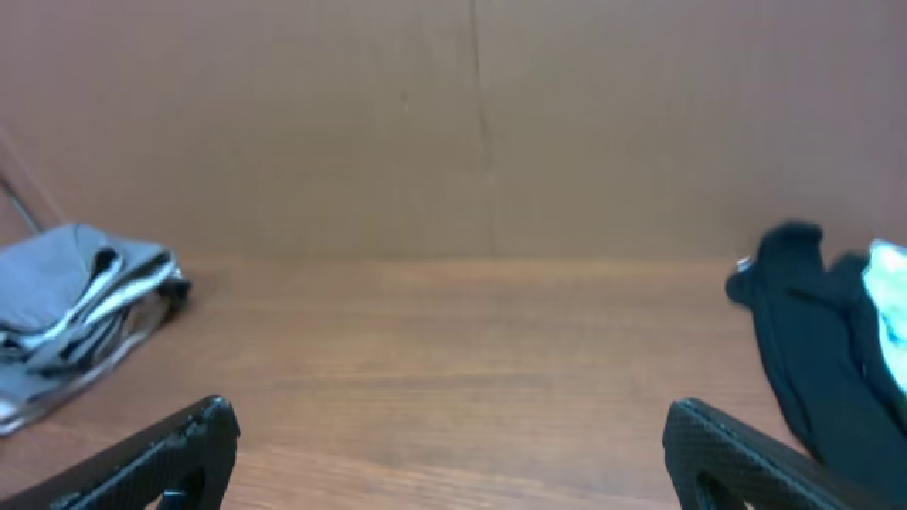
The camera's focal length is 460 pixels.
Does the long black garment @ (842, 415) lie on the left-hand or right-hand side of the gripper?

right

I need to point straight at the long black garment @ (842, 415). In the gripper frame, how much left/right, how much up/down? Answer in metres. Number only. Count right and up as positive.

[0.298, -0.185]

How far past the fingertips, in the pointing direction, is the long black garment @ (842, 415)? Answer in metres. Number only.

0.194

